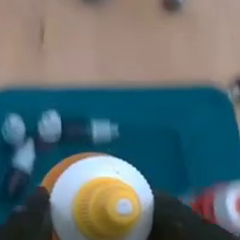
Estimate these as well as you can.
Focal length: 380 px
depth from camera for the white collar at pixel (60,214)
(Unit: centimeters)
9.2 cm.
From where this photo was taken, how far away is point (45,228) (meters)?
0.079 m.
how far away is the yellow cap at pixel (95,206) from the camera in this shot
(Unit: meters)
0.089 m.
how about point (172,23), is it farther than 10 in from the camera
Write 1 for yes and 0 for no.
1
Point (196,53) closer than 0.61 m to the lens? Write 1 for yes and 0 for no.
1
